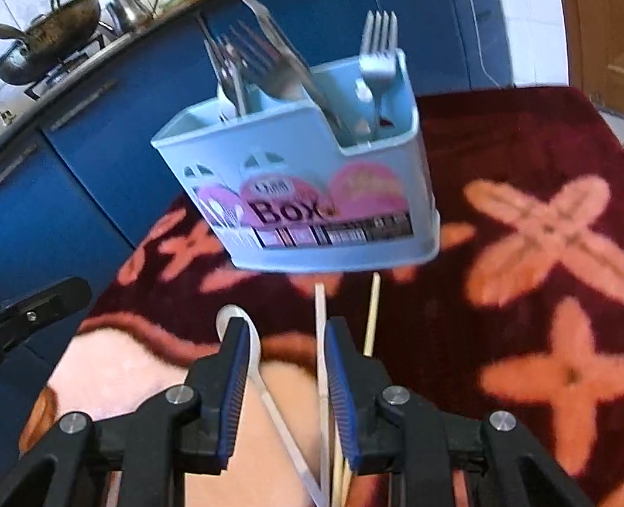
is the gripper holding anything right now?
it doesn't look like it's gripping anything, its jaws are open.
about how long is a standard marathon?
about 42 kilometers
What distance is the spot at column 283, row 47 from the camera at?
20.8cm.
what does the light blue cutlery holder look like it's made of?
it looks like it's made of plastic.
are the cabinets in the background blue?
yes, the cabinets are blue.
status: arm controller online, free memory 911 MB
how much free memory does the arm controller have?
911 MB
